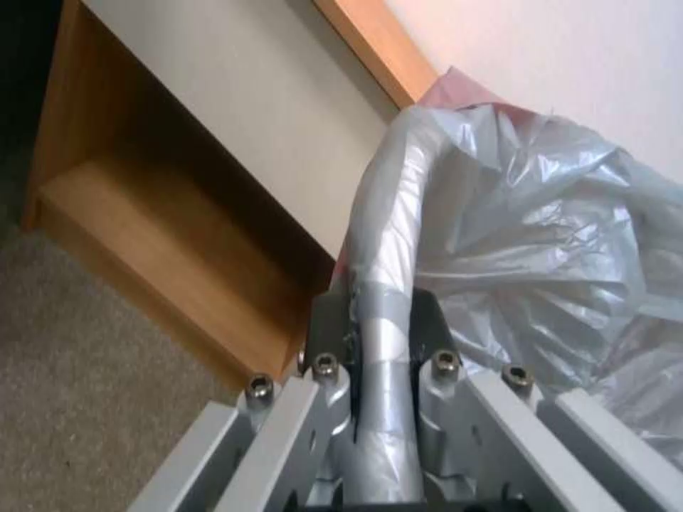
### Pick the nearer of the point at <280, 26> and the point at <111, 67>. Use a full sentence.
Of the point at <280, 26> and the point at <111, 67>, the camera is closer to the point at <280, 26>.

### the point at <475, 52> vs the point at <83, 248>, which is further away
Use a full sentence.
Of the point at <475, 52> and the point at <83, 248>, the one sitting further away is the point at <475, 52>.

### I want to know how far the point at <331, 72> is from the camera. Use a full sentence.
The distance from the camera to the point at <331, 72> comes out to 33.8 cm.

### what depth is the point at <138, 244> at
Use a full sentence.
From where the picture was taken, the point at <138, 244> is about 50.9 cm away.

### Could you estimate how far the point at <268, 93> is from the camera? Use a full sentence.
Relative to the camera, the point at <268, 93> sits at a depth of 35.4 cm.

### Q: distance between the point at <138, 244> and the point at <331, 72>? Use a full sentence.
Taking depth into account, the point at <138, 244> and the point at <331, 72> are 35.8 cm apart.

